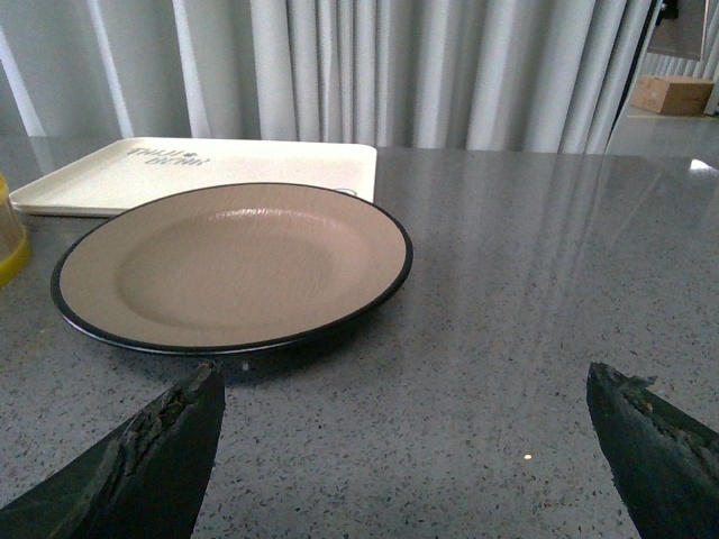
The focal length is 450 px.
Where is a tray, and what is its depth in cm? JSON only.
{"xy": [226, 163], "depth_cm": 63.7}
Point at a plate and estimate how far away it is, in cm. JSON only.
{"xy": [230, 264], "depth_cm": 33.9}
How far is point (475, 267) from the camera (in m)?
0.389
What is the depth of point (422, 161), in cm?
68.1
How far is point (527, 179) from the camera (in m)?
0.615
